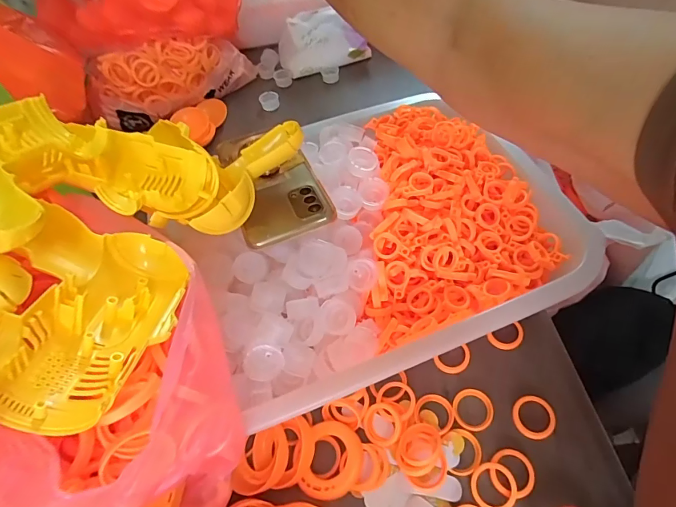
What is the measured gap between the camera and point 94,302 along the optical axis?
265 mm

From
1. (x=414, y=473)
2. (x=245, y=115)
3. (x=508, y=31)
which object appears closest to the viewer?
(x=508, y=31)

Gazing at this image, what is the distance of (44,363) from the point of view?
0.742 feet

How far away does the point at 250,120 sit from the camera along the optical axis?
640 millimetres

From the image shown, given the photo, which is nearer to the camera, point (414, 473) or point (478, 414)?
point (414, 473)

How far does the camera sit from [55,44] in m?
0.563

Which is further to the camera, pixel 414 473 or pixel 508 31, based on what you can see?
pixel 414 473

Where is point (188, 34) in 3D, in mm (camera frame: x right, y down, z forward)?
(-206, -305, 577)

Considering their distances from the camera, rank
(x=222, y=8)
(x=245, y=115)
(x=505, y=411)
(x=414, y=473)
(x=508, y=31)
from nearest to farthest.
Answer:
1. (x=508, y=31)
2. (x=414, y=473)
3. (x=505, y=411)
4. (x=222, y=8)
5. (x=245, y=115)

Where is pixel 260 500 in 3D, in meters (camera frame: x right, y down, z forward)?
(-0.059, 0.192, 0.317)

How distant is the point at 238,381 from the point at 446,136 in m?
0.300

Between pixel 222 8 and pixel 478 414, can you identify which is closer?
pixel 478 414

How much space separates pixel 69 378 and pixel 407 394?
0.831 feet

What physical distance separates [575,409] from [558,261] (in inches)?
5.17

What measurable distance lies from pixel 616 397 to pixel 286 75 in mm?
728

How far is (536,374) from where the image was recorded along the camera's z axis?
0.356 meters

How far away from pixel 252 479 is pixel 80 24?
627mm

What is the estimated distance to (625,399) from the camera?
1.846 feet

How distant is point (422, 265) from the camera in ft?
1.175

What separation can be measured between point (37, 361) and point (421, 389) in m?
0.280

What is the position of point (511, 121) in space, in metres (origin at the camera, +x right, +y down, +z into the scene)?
(0.110, -0.083, 0.242)

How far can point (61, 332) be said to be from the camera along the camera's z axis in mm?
240

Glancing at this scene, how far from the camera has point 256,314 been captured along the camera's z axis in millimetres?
326
